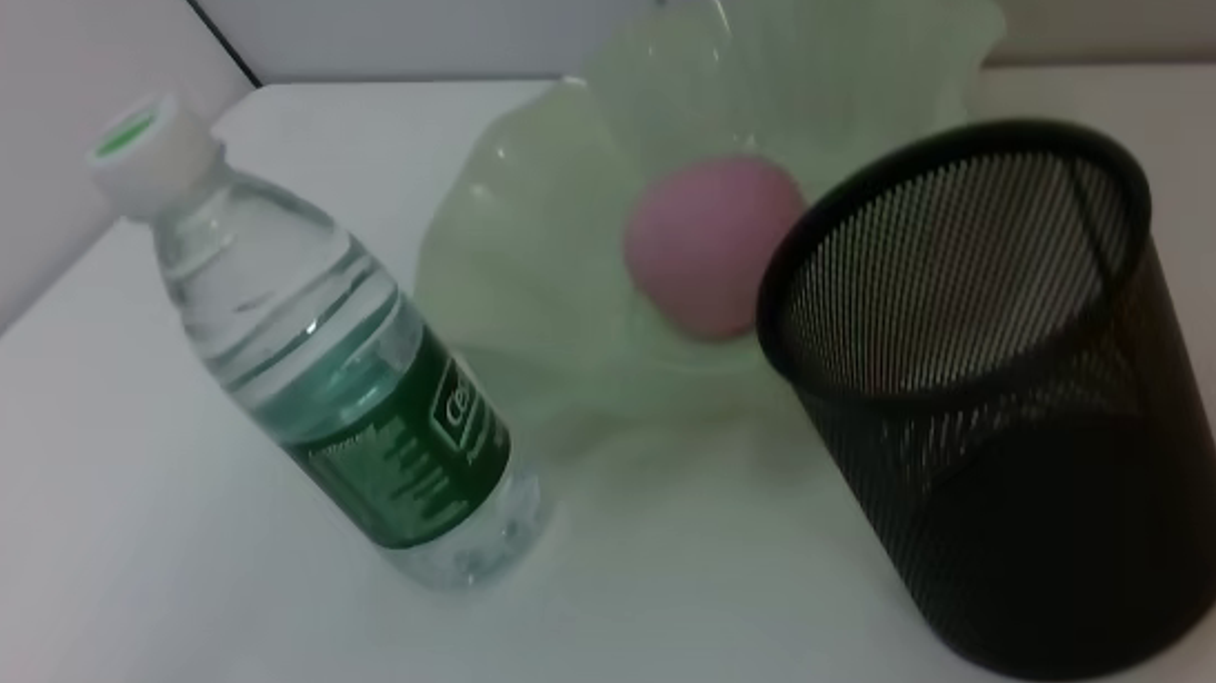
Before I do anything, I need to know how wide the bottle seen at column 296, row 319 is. about 2 inches
